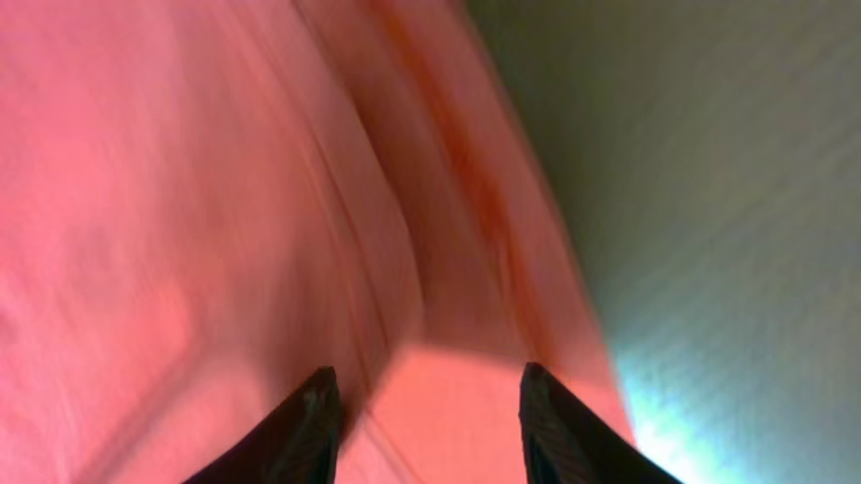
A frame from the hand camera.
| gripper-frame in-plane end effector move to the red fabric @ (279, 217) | 4.0 centimeters to the left / 2.8 centimeters up |
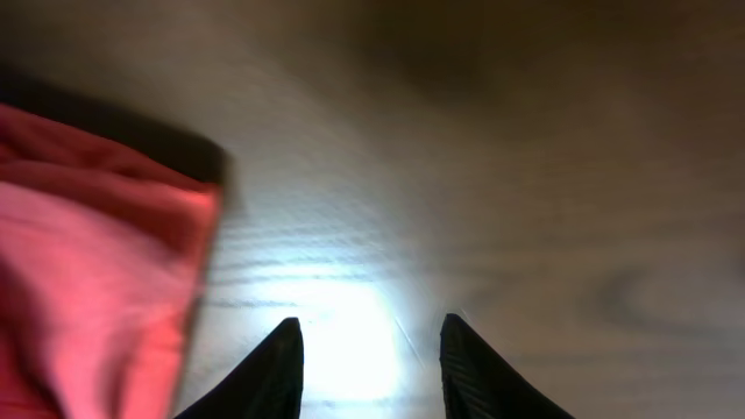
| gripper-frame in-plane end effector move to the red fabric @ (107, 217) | 11.2 centimeters to the left / 0.1 centimeters up |
